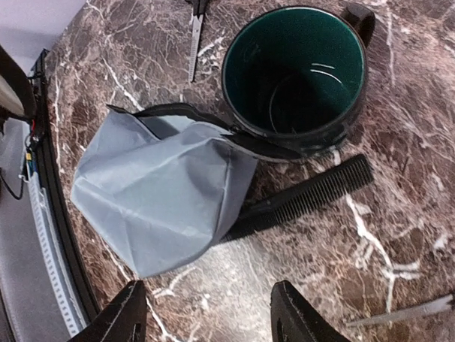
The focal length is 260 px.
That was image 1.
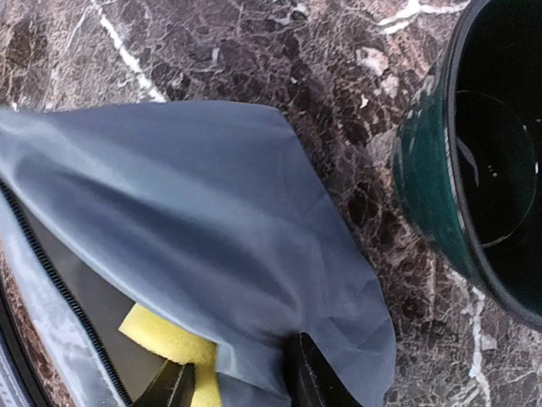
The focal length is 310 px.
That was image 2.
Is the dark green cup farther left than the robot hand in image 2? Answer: No.
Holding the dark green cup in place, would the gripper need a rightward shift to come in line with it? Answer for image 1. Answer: Yes.
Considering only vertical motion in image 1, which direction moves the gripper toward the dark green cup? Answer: Up.
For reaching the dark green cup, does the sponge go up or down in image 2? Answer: Up.
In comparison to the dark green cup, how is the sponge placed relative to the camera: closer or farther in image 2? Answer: Closer.
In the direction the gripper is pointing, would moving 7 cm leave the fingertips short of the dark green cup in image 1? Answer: Yes.
